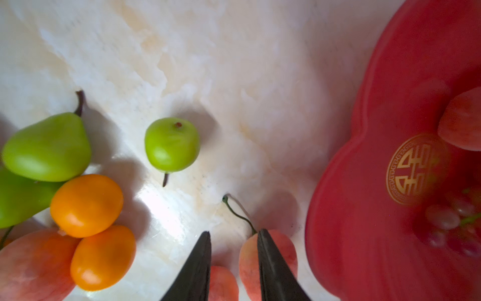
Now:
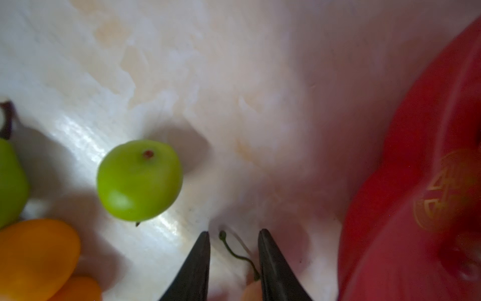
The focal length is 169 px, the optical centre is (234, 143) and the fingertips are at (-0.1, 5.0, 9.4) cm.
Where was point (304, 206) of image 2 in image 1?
[293, 177]
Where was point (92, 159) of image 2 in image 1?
[134, 132]
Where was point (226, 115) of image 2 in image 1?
[232, 102]
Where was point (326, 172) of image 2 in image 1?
[310, 149]
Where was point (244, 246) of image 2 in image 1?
[244, 210]
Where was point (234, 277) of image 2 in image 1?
[237, 236]
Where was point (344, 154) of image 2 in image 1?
[324, 135]
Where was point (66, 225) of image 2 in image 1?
[114, 181]
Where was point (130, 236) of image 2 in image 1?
[158, 195]
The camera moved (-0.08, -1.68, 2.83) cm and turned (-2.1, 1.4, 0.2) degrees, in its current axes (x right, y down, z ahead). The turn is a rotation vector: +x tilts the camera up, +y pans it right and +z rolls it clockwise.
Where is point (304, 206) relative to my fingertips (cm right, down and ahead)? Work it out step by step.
In image 1: (293, 177)
Lens distortion: small
With the camera's turn undone = (293, 177) rotated by (2.1, -1.4, -0.2) degrees = (288, 170)
Shift in y = 170 − 206 = -36 px
Pixels from centre = 170 − 143 = 27 px
Depth = (focal length × move down − pixels from centre × move ahead) ÷ shift = (169 × (-1.68) − 27 × 2.83) ÷ (-36) = (-283.92 − 76.41) ÷ (-36) = -360.33 ÷ (-36) = 10.0 cm
Right of the camera ≈ 4.1 cm
Down from the camera ≈ 3.5 cm
Offset = (right, down, depth) − fingertips = (4.1, 3.5, 10.0) − (-0.1, 5.0, 9.4) = (4.2, -1.5, 0.6) cm
Between the fingers? maybe
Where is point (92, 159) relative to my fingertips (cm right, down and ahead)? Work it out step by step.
In image 1: (134, 132)
Lens distortion: small
With the camera's turn undone = (134, 132) rotated by (2.1, -1.4, -0.2) degrees = (128, 126)
Shift in x = 128 − 92 = 36 px
Pixels from centre = 128 − 234 = -106 px
Depth = (focal length × move right − pixels from centre × move ahead) ÷ shift = (169 × (-0.08) − (-106) × 2.83) ÷ 36 = (-13.52 − (-299.98)) ÷ 36 = 286.46 ÷ 36 = 8.0 cm
Right of the camera = (x − centre x) × depth ÷ focal length = (92 − 234) × 8.0 ÷ 169 = -6.7 cm
Down from the camera = (y − centre y) × depth ÷ focal length = (159 − 143) × 8.0 ÷ 169 = 0.8 cm
Offset = (right, down, depth) − fingertips = (-6.7, 0.8, 8.0) − (-0.1, 5.0, 9.4) = (-6.6, -4.2, -1.4) cm
Between the fingers? no
